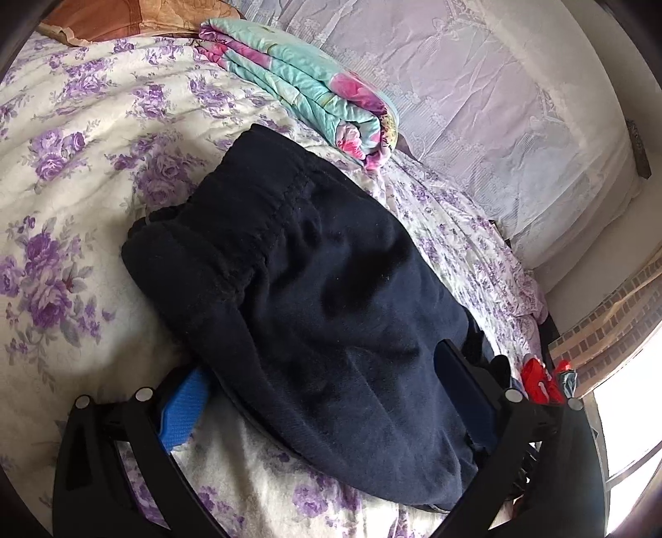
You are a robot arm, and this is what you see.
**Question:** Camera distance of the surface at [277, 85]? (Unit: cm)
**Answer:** From where the picture was taken, the surface at [277, 85] is about 32.0 centimetres away.

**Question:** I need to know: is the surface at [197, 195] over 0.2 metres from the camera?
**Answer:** No.

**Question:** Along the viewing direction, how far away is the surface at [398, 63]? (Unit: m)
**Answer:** In this image, the depth of the surface at [398, 63] is roughly 0.539 metres.

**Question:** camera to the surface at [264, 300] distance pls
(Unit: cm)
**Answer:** The surface at [264, 300] sits 10.4 centimetres from the camera.

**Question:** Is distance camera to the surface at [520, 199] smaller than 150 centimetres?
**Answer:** Yes.

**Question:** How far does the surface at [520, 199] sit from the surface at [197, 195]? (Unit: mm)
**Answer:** The straight-line distance between the surface at [197, 195] and the surface at [520, 199] is 941 millimetres.

